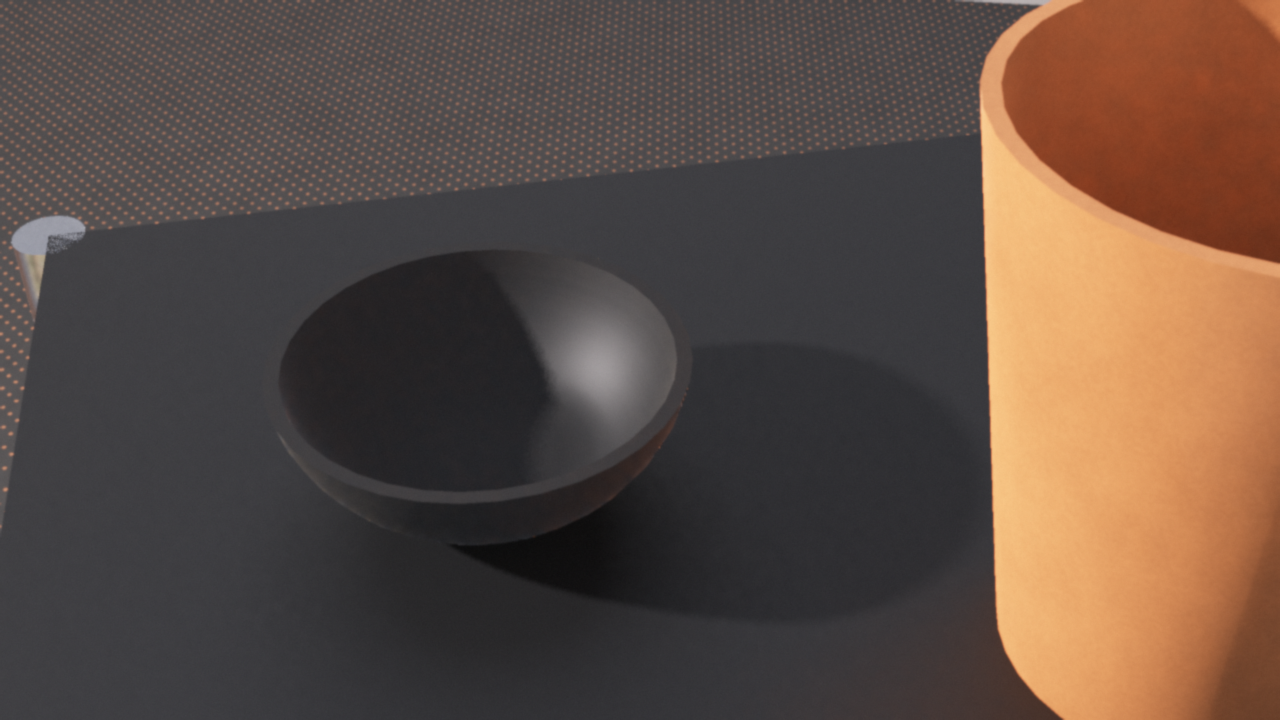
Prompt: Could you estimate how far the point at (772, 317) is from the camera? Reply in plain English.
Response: Looks like 39.0 centimeters.

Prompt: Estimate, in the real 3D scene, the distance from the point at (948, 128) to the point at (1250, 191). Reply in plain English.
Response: approx 222.9 centimeters

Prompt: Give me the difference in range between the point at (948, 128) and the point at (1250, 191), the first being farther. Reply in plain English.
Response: 218.3 centimeters.

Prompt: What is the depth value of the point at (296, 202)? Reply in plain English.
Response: 235.3 centimeters.

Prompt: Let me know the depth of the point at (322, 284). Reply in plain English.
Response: 40.3 centimeters or so.

